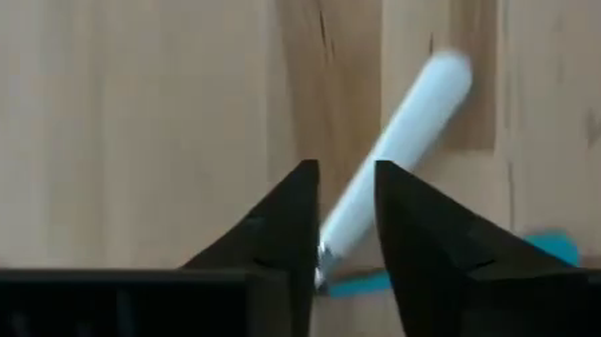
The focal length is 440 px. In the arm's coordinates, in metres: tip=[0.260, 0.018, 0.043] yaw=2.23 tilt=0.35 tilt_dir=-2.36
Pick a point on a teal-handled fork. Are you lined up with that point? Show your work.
Teal-handled fork: pixel (561, 245)
Going straight down, the gripper lands at: (345, 156)
Offset right in the image ≈ 0.081 m
Offset up in the image ≈ -0.034 m
Image right, in the arm's axes = (cos(yaw), sin(yaw)) = (cos(2.23), sin(2.23)) = (-0.612, 0.790)
Image up, in the arm's axes = (-sin(yaw), cos(yaw)) = (-0.790, -0.612)
Move = offset right × image right + offset up × image up = 0.081 × (-0.612, 0.790) + (-0.034) × (-0.790, -0.612) = (-0.023, 0.085) m
New position = tip + move = (0.260, 0.018) + (-0.023, 0.085) = (0.237, 0.103) m
Distance to move = √((-0.023)² + 0.085²) = 0.088 m
Lined up (within 0.02 m)? 0.088 ≥ 0.02, so no
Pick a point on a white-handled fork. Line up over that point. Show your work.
White-handled fork: pixel (410, 130)
Going straight down, the gripper lands at: (345, 156)
Offset right in the image ≈ 0.024 m
Offset up in the image ≈ 0.009 m
Image right, in the arm's axes = (cos(yaw), sin(yaw)) = (cos(2.23), sin(2.23)) = (-0.612, 0.790)
Image up, in the arm's axes = (-sin(yaw), cos(yaw)) = (-0.790, -0.612)
Move = offset right × image right + offset up × image up = 0.024 × (-0.612, 0.790) + 0.009 × (-0.790, -0.612) = (-0.022, 0.013) m
New position = tip + move = (0.260, 0.018) + (-0.022, 0.013) = (0.238, 0.031) m
Distance to move = √((-0.022)² + 0.013²) = 0.026 m
Lined up before moving (within 0.02 m)? 0.026 ≥ 0.02, so no
